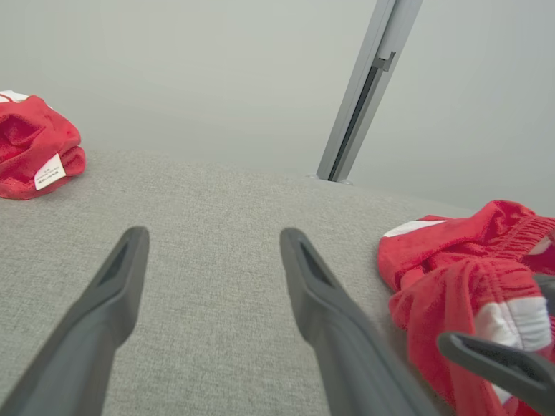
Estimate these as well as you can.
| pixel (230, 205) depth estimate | 13.2in. |
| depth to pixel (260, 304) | 9.1in. |
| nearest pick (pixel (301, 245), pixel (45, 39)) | Pixel (301, 245). |
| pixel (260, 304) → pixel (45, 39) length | 25.6in. |
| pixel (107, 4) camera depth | 22.2in. |
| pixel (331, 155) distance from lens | 29.7in. |
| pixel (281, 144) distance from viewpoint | 28.6in. |
